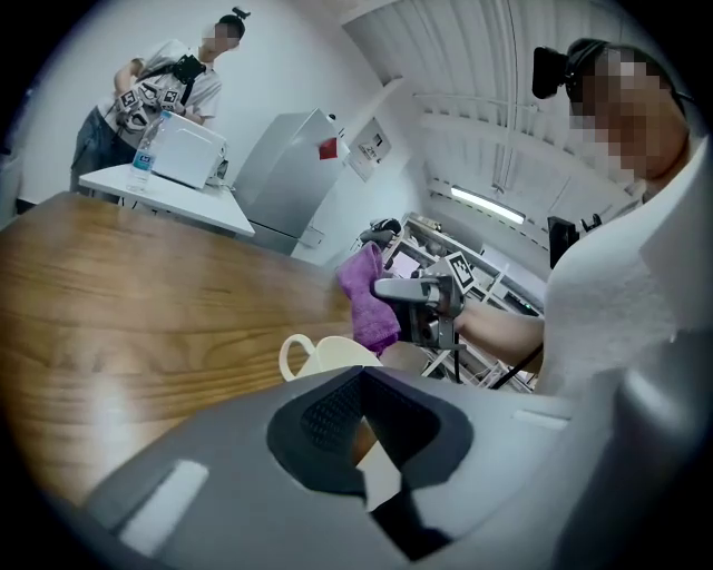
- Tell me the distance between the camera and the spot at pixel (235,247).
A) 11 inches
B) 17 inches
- B) 17 inches
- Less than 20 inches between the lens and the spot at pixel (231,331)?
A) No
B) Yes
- B) Yes
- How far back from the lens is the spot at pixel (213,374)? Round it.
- 5 inches
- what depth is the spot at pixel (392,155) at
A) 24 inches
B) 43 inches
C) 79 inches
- C) 79 inches
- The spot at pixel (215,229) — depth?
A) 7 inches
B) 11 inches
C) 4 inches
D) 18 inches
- D) 18 inches
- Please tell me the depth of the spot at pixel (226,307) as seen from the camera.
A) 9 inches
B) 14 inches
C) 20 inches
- A) 9 inches
